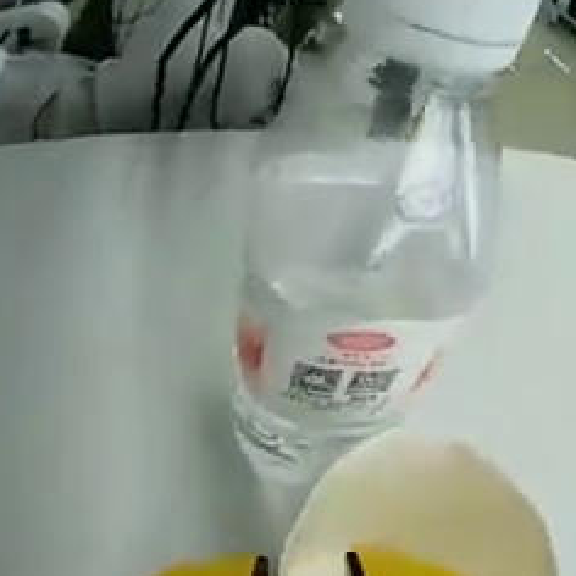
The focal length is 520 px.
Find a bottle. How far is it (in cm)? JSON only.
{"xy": [379, 159], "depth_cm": 8.4}
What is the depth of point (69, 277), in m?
0.232
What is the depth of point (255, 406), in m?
0.145
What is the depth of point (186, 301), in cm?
23.3
